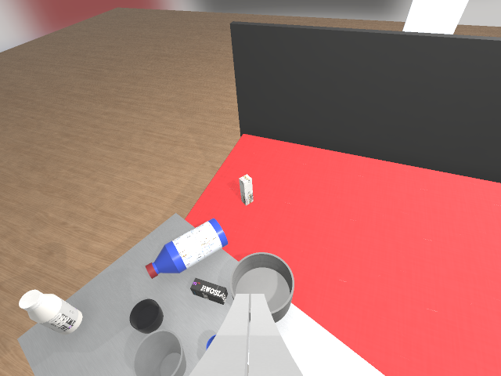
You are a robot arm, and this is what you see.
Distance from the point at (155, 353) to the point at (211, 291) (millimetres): 133
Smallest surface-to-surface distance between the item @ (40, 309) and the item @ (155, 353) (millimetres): 171
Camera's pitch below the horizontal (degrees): 47
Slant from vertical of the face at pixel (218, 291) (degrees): 90
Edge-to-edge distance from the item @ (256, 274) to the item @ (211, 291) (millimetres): 11
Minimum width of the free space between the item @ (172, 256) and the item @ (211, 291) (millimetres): 31
